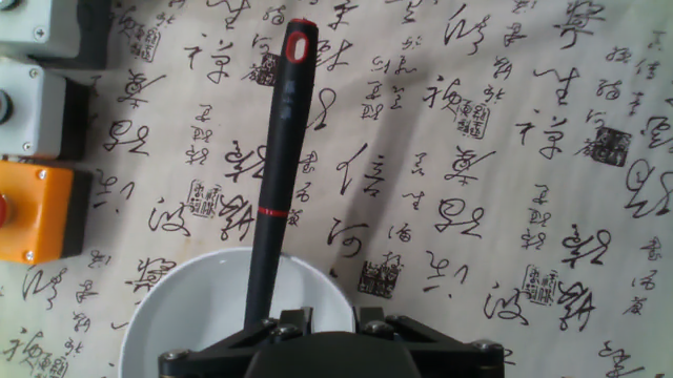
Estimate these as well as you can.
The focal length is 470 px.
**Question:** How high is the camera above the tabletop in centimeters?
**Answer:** 42.4

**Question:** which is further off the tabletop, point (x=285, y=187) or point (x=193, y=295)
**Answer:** point (x=285, y=187)

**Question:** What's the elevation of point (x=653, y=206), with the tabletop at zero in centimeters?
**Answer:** 0.0

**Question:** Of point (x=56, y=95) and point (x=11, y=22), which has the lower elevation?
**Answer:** point (x=56, y=95)

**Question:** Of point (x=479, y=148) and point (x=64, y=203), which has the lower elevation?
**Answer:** point (x=479, y=148)

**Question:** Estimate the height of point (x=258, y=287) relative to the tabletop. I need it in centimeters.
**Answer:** 9.0

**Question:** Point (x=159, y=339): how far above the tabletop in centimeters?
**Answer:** 5.0

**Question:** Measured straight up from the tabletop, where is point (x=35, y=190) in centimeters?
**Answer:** 5.9

